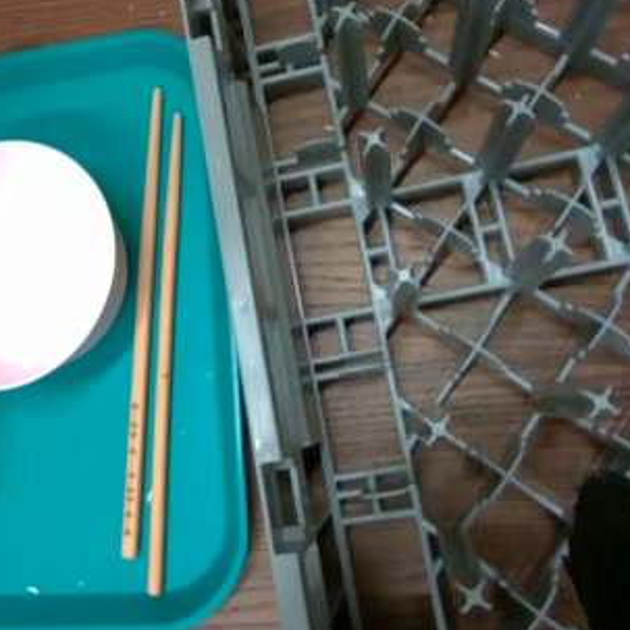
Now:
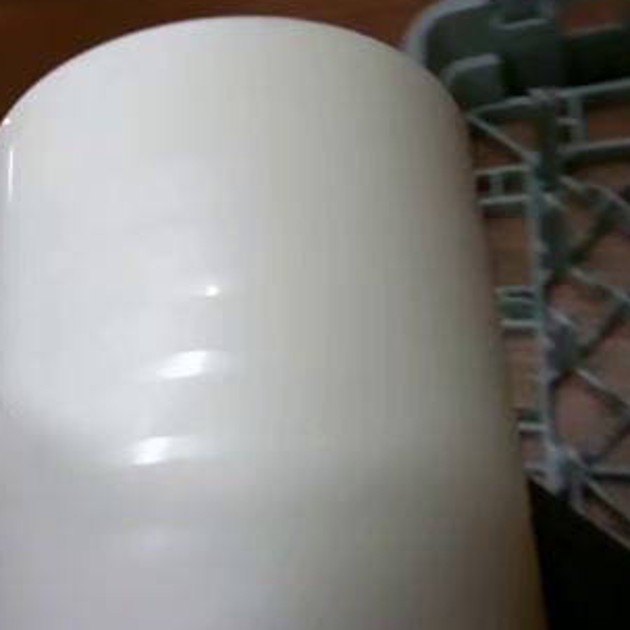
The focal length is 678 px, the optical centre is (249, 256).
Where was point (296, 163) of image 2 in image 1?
out of view
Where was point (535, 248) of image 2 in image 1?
out of view
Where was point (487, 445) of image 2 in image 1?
moved
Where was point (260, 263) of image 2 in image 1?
out of view
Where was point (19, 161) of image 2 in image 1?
moved
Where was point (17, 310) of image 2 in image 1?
moved
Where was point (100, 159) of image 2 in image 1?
out of view
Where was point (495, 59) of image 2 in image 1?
out of view
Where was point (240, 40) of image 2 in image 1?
out of view
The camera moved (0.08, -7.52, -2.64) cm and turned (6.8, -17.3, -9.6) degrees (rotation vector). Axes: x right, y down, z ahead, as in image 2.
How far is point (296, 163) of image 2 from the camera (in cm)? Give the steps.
Match in image 1: out of view, so can't triangulate
Estimated depth ≈ 7.5 cm
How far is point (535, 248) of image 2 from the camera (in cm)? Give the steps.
Match in image 1: out of view, so can't triangulate
Estimated depth ≈ 36.8 cm
